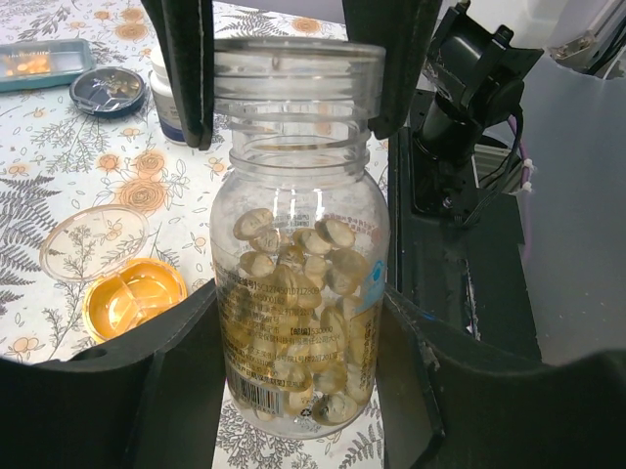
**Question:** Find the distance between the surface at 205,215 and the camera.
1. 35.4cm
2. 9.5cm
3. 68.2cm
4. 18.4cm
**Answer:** 1.

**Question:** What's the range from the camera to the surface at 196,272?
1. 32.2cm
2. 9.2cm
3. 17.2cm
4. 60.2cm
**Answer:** 1.

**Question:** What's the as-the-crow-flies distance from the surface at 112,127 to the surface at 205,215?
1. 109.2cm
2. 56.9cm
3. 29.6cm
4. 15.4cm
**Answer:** 4.

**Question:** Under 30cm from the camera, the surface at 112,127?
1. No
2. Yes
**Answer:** 1.

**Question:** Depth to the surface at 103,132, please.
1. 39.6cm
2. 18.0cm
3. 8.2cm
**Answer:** 1.

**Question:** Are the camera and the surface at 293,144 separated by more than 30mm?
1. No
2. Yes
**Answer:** 2.

